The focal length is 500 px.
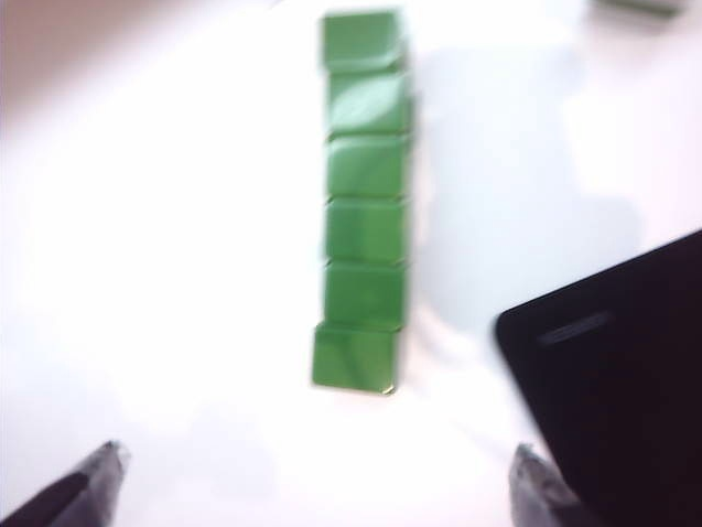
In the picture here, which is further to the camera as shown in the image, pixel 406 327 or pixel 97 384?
pixel 97 384

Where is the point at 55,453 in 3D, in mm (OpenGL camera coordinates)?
(-195, -126, -335)

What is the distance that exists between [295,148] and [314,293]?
9.0 centimetres

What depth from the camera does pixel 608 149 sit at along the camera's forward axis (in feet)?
0.882

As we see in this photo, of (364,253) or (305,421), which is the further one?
(305,421)

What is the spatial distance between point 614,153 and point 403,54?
0.415ft

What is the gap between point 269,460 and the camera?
30.3cm

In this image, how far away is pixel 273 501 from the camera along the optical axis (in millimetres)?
302

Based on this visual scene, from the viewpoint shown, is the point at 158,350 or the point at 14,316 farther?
the point at 14,316

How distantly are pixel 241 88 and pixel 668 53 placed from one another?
9.59 inches

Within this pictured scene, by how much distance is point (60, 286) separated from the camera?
340mm

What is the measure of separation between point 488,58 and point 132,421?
1.018ft

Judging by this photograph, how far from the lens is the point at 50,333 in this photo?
1.115 ft

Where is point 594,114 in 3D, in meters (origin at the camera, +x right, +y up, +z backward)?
(0.133, 0.081, -0.271)

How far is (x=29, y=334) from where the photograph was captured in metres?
0.343

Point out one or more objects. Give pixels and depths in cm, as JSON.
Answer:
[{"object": "wall", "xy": [363, 197], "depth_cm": 25.1}]

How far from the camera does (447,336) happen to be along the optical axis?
11.16 inches

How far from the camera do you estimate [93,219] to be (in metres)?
0.336
